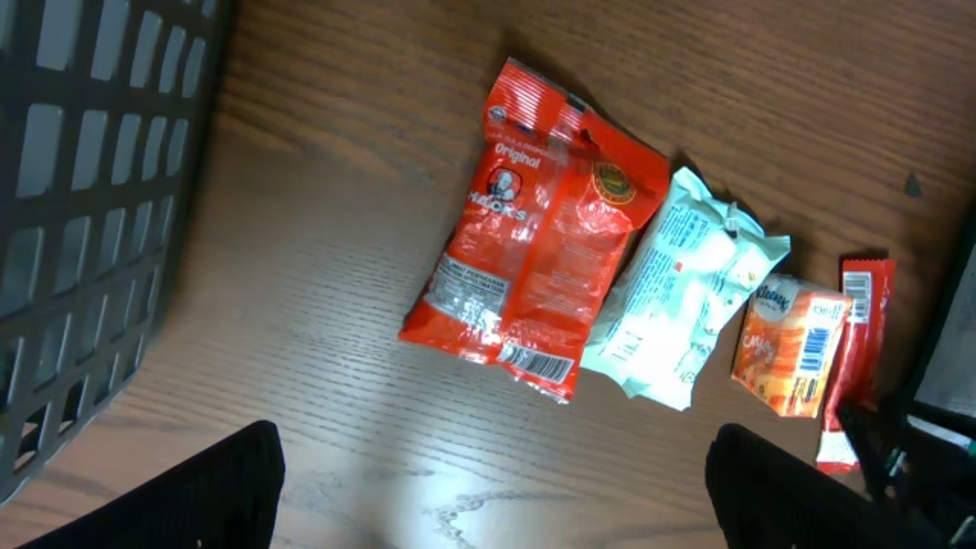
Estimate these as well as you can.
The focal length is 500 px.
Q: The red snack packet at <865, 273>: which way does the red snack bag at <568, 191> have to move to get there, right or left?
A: right
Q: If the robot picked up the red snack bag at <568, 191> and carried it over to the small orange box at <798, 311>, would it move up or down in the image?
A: down
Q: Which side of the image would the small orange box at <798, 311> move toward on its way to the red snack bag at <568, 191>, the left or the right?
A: left
